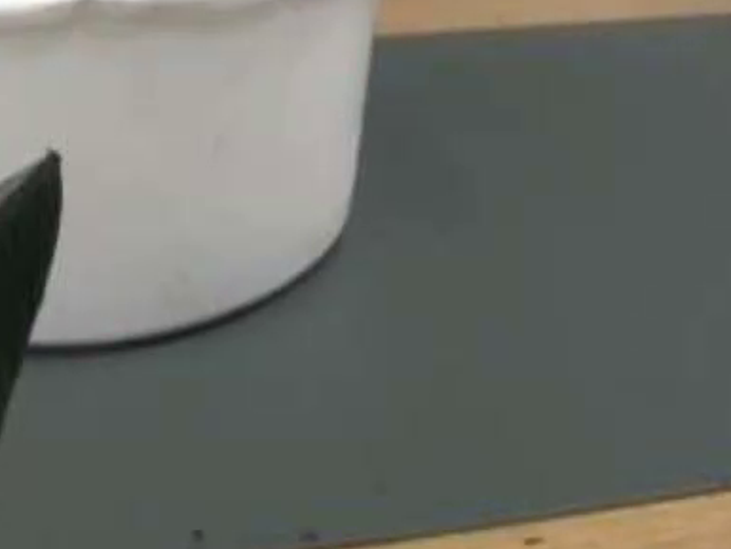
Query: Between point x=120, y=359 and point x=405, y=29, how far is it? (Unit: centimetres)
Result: Straight line: 36.5 cm.
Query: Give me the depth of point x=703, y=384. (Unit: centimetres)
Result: 28.9 cm, roughly.
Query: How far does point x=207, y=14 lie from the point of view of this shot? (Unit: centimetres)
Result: Its depth is about 25.9 cm.
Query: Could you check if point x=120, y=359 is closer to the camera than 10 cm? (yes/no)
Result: No.
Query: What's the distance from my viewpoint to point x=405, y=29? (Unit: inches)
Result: Estimated at 24.2 in.
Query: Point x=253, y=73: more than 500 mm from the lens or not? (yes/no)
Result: No.
